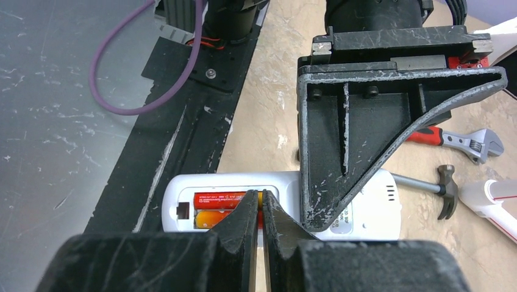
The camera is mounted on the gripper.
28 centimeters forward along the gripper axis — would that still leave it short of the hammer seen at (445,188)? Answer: No.
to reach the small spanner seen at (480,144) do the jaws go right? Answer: Yes.
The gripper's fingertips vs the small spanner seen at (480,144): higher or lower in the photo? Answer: Lower.
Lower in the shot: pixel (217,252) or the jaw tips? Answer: Pixel (217,252).
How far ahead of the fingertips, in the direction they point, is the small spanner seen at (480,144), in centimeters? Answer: 21.0 centimeters.
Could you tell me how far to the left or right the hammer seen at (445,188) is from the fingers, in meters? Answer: 0.261 meters to the right.
